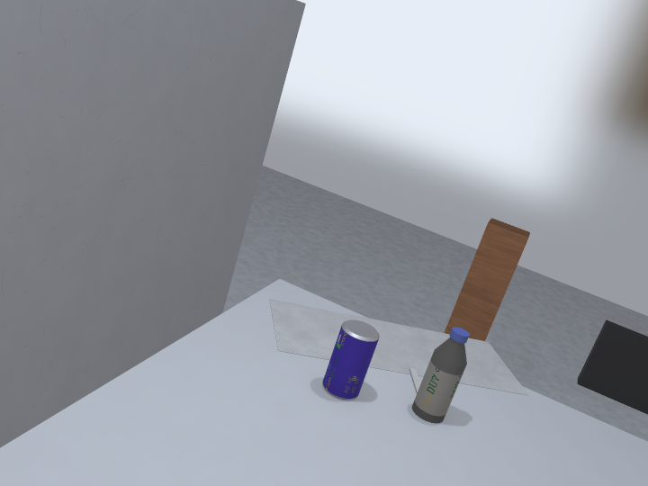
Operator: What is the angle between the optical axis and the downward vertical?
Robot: About 72 deg.
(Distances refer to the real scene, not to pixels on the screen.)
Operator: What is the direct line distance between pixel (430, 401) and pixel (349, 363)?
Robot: About 158 mm.
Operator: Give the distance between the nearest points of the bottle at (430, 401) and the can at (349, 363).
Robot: About 98 mm.
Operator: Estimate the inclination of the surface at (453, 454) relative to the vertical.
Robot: About 90 deg.
